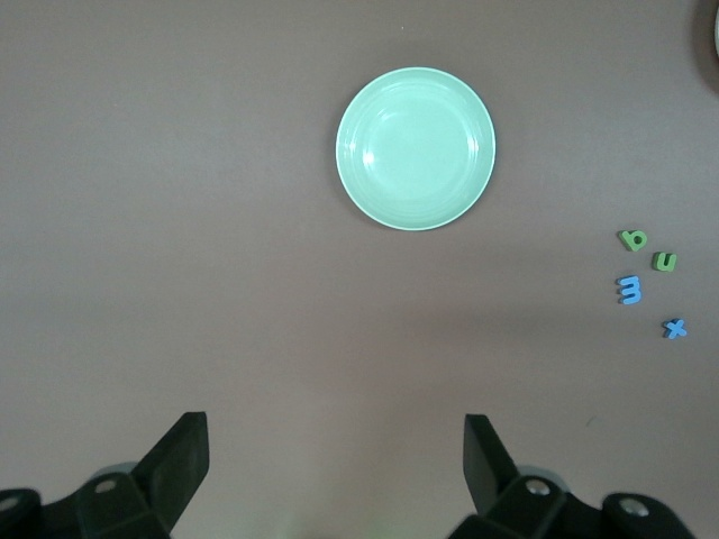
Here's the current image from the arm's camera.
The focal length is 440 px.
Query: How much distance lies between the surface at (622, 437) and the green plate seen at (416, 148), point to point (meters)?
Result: roughly 0.513 m
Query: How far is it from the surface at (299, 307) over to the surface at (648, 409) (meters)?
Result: roughly 0.524 m
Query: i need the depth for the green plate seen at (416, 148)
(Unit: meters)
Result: roughly 0.566 m
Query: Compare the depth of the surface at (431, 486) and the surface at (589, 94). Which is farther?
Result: the surface at (431, 486)
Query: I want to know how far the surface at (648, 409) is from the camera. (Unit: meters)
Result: roughly 0.623 m
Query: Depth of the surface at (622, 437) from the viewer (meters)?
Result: roughly 0.632 m
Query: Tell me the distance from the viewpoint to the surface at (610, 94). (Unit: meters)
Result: roughly 0.551 m
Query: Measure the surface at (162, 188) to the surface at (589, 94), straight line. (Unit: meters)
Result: roughly 0.574 m
